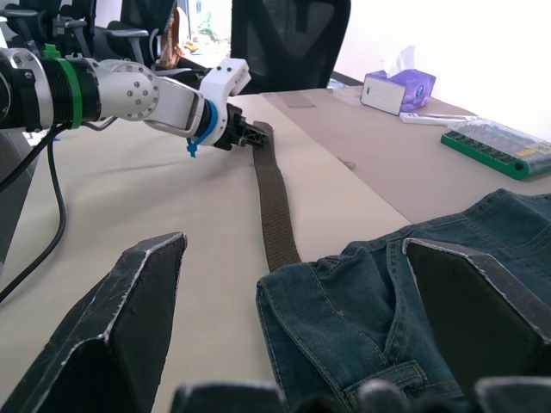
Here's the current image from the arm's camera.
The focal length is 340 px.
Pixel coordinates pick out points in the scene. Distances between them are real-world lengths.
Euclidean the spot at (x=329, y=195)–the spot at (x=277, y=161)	0.105m
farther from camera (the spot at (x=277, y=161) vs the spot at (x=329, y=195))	The spot at (x=277, y=161)
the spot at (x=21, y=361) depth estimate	0.225m
